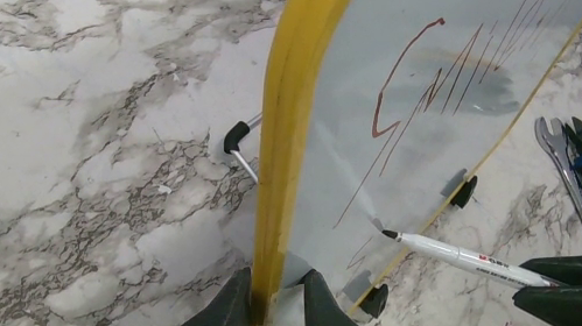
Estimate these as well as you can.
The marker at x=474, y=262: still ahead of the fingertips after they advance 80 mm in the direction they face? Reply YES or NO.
NO.

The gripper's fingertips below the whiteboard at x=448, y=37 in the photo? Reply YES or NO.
YES.

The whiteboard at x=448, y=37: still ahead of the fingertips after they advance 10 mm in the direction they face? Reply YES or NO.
YES.

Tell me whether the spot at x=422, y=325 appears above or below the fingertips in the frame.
Below.

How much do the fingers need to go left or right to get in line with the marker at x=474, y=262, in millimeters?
Right: 85 mm.

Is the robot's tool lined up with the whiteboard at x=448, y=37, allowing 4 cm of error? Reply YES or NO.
NO.

